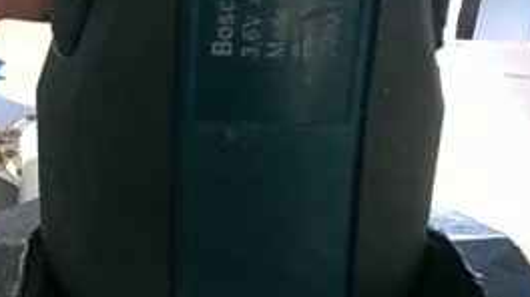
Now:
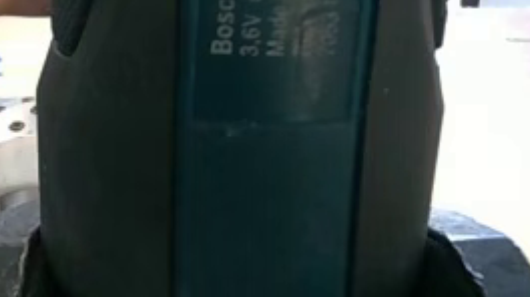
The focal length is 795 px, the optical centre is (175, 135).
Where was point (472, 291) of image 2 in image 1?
on the gripper
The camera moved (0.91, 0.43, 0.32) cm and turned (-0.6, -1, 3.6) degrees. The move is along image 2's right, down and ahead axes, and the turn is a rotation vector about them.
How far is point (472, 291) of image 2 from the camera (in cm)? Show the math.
Match in image 1: it moves with the camera, so can't triangulate
Depth ≈ 7.0 cm
